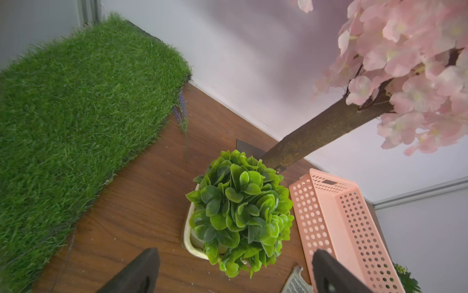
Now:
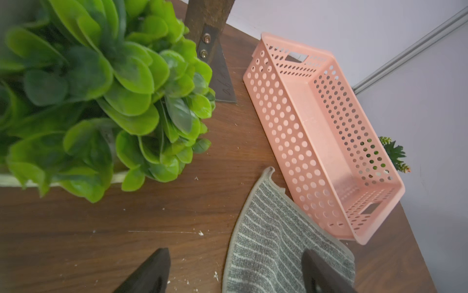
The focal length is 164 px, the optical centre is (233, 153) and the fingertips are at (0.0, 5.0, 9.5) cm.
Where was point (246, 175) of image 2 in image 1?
[283, 267]
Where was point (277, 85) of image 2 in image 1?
[314, 200]
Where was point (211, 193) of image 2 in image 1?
[258, 277]
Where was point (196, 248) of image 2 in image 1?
out of view
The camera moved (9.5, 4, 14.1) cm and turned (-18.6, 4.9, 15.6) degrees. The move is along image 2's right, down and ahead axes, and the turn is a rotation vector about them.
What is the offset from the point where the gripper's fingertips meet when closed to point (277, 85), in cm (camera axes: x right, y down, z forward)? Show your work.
Same point in image 1: (314, 200)
Lens distortion: small, but non-square pixels can throw off triangulation
Depth ≈ 27.6 cm
Right of the camera ≈ 7.4 cm
Down from the camera ≈ -10.6 cm
Offset = (right, down, depth) − fingertips = (7.4, -10.6, 27.6) − (0.0, 5.0, 9.5) = (7.4, -15.6, 18.1) cm
Between the fingers? no
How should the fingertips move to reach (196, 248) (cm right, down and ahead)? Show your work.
Same point in image 1: out of view, so can't triangulate
Depth ≈ 20.5 cm
Right of the camera ≈ -4.6 cm
Down from the camera ≈ 11.2 cm
Offset = (right, down, depth) − fingertips = (-4.6, 11.2, 20.5) − (0.0, 5.0, 9.5) = (-4.6, 6.2, 11.0) cm
Between the fingers? no
